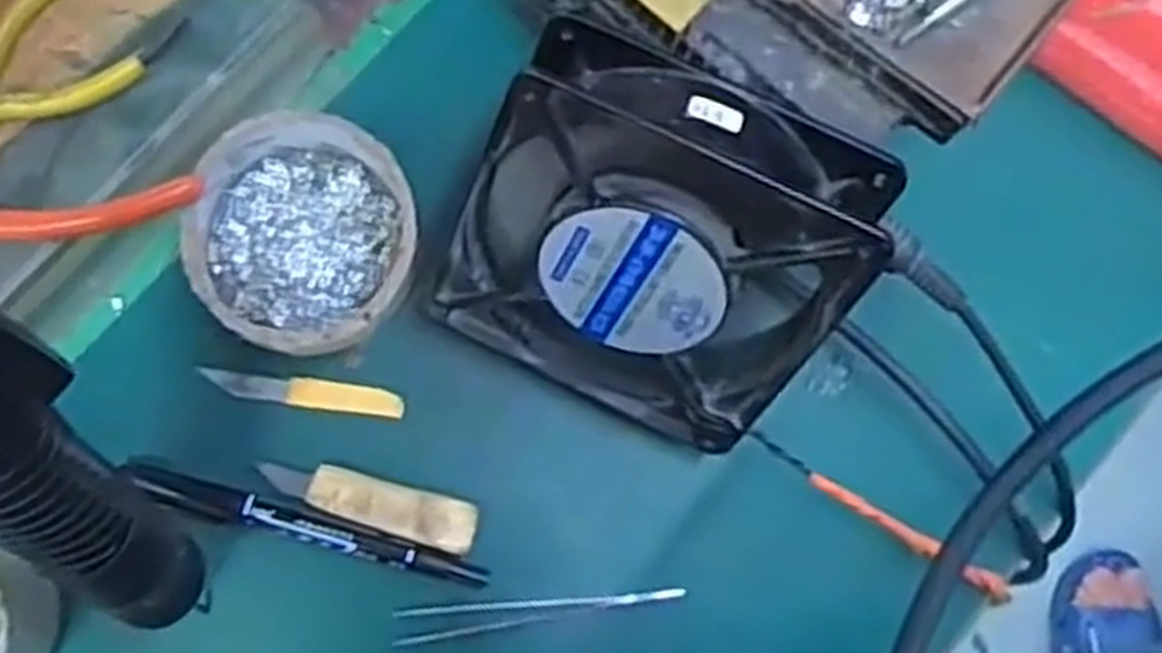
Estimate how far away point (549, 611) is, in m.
0.404
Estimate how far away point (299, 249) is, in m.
0.379
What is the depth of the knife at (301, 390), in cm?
42.3
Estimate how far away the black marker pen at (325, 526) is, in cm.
40.8
